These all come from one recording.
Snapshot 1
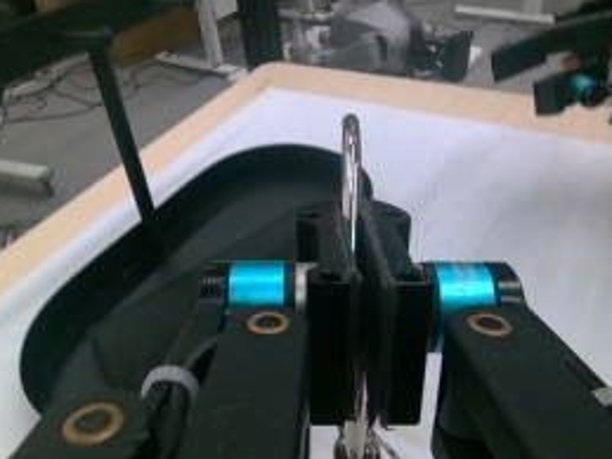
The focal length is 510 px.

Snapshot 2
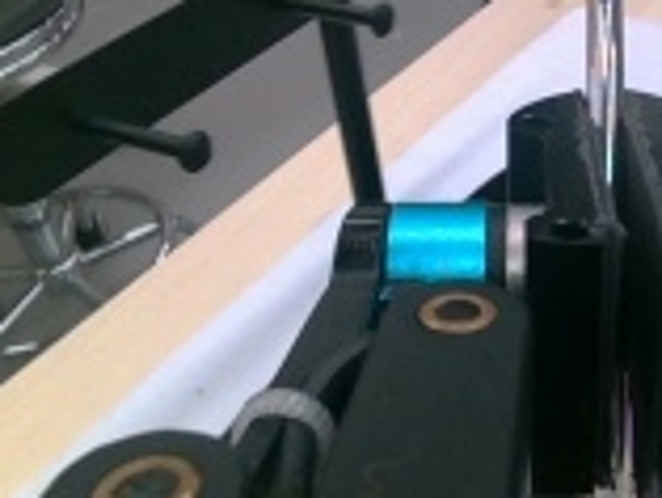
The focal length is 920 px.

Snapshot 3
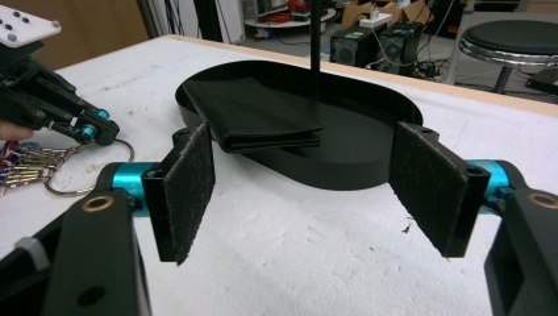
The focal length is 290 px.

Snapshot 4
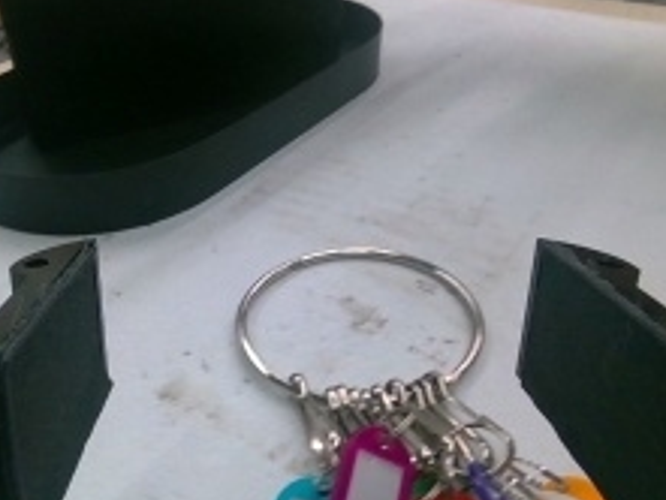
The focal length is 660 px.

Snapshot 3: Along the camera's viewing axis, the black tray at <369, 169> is 224 mm out.
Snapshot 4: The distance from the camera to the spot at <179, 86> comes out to 365 mm.
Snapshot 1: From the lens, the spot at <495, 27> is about 2442 mm away.
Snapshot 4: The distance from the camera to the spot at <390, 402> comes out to 202 mm.
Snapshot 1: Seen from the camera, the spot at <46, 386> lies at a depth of 313 mm.
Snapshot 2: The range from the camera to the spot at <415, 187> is 479 mm.
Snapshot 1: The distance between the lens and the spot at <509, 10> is 2543 mm.
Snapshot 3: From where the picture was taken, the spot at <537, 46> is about 764 mm away.
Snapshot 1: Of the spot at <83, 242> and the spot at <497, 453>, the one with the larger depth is the spot at <83, 242>.
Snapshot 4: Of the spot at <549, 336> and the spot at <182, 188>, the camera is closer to the spot at <549, 336>.
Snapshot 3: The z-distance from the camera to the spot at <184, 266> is 196 mm.
